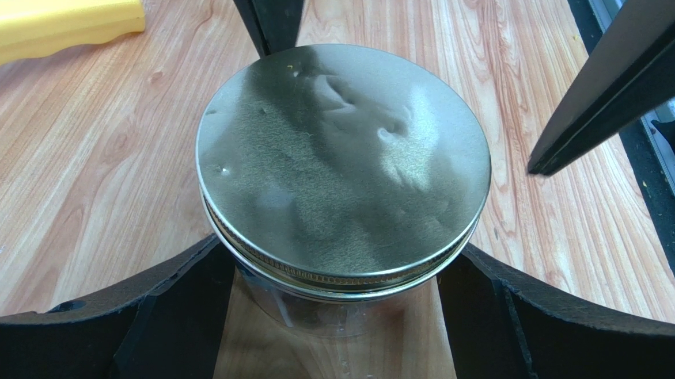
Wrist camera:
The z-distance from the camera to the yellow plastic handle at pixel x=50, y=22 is 18.1 cm.
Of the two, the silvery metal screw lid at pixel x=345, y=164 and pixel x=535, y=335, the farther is the silvery metal screw lid at pixel x=345, y=164.
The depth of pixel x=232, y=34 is 22.8 cm.
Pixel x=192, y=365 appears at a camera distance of 10.4 cm.
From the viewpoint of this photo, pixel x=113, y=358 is 6.7 cm away.
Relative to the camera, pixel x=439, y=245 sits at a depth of 8.7 cm.
